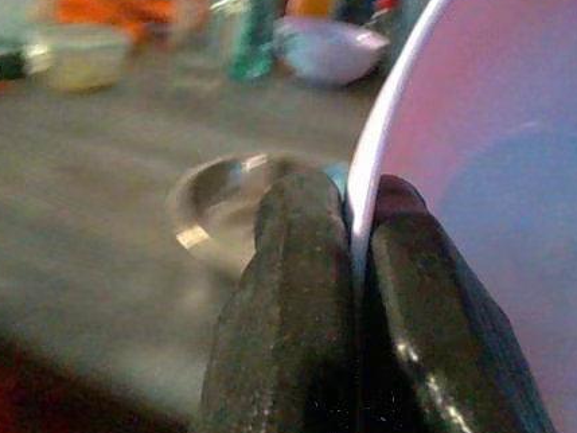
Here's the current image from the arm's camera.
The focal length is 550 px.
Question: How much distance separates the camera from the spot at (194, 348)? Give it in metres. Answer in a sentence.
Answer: The estimated depth of the spot at (194, 348) from the camera is 0.235 metres.

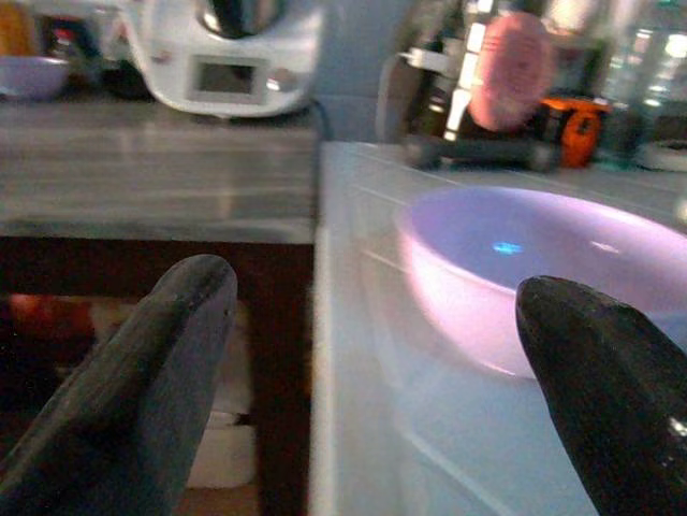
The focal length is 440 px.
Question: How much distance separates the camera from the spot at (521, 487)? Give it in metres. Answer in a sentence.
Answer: The estimated depth of the spot at (521, 487) from the camera is 0.154 metres.

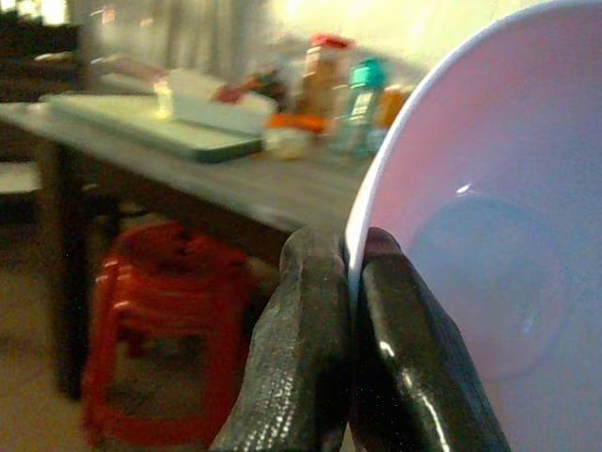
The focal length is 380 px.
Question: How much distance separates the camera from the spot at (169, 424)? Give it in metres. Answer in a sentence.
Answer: The estimated depth of the spot at (169, 424) from the camera is 0.834 metres.

